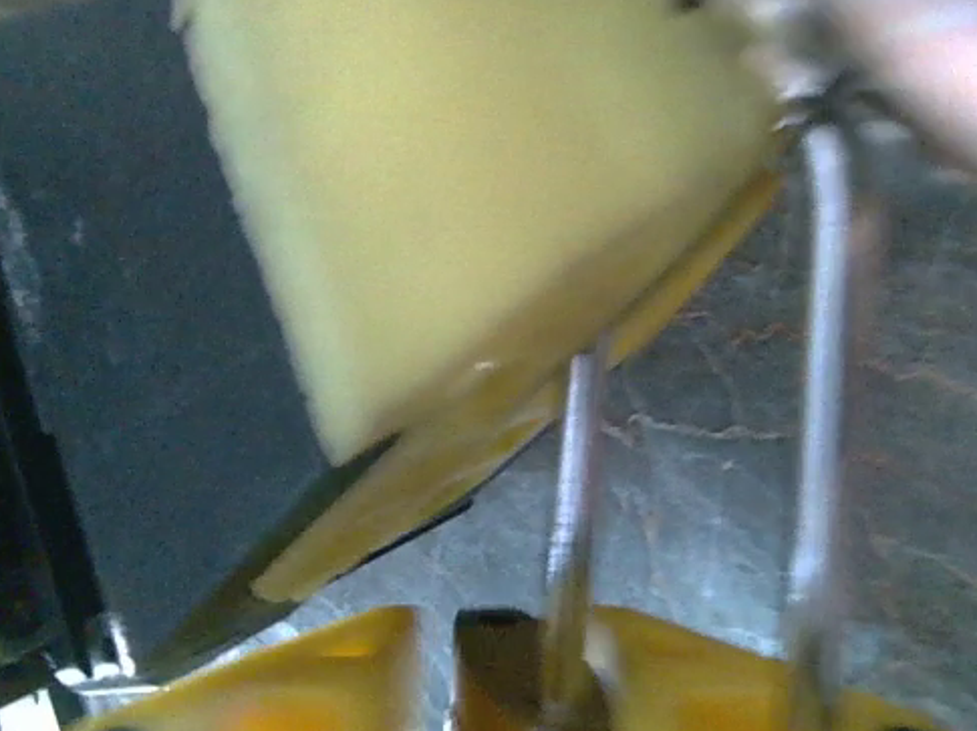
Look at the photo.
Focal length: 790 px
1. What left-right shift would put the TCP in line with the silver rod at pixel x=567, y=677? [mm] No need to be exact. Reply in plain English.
Seen from the wrist camera, the silver rod at pixel x=567, y=677 is offset from the fingertips by 5 mm to the right.
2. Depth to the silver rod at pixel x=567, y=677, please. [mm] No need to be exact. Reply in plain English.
The distance between the lens and the silver rod at pixel x=567, y=677 is 73 mm.
